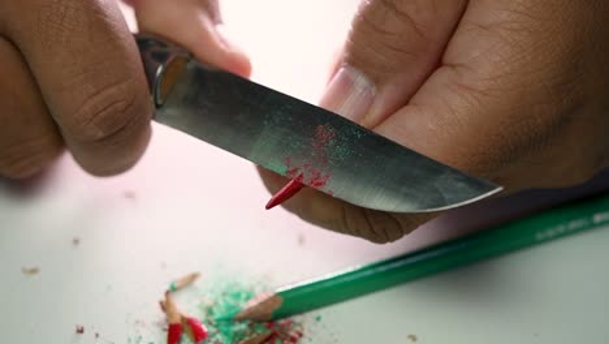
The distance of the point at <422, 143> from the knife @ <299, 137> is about 3.5 cm.
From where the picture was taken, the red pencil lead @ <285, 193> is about 31.5 cm away.
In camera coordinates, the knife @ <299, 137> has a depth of 31.3 cm.
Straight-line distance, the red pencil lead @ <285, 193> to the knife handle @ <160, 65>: 5.6 cm.
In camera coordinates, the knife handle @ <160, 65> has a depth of 33.3 cm.
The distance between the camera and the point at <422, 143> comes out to 31.7 cm.
